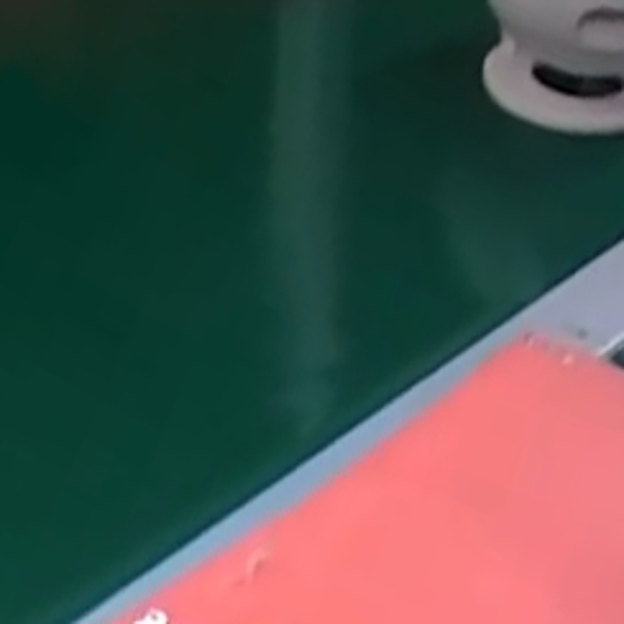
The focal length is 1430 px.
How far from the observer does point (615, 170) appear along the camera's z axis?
69.0 cm

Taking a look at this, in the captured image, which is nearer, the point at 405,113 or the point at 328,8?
the point at 405,113

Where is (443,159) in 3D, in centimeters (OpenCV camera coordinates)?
(7.3, -8.4, 80.1)

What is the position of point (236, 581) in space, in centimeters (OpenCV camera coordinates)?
(-2.3, 8.1, 42.7)

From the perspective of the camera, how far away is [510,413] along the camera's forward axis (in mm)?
477

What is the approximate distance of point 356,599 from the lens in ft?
1.405

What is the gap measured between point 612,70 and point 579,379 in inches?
8.97

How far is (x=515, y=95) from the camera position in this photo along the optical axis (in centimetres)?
71.9

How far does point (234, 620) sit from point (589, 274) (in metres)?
0.220

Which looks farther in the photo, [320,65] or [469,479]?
[320,65]

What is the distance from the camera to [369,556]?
43.9 centimetres

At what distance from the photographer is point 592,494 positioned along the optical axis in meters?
0.459

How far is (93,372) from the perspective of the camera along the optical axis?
104.2cm

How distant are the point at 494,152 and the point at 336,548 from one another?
353 millimetres

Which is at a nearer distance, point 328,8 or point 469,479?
point 469,479

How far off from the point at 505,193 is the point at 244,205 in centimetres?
37.3

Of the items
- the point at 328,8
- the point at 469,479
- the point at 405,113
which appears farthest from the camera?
the point at 328,8

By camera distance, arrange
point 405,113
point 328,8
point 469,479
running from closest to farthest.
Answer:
point 469,479 → point 405,113 → point 328,8

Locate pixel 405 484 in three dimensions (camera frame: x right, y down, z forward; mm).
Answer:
(30, 55, 455)

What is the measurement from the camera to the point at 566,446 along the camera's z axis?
1.540 ft

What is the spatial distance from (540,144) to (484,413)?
26.2 cm

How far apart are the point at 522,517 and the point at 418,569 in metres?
0.040

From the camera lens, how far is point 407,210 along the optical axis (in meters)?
0.850
